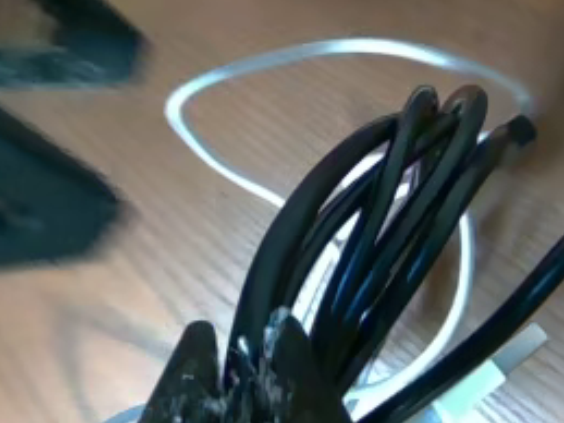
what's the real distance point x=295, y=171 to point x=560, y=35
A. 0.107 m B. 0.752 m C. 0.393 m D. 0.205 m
A
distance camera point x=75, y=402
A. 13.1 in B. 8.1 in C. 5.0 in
A
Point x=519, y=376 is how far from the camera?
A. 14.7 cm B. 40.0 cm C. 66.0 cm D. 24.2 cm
D
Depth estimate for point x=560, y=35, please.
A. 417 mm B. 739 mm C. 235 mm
C
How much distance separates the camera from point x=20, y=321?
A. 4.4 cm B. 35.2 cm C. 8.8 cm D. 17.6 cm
B
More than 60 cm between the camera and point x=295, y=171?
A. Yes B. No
B
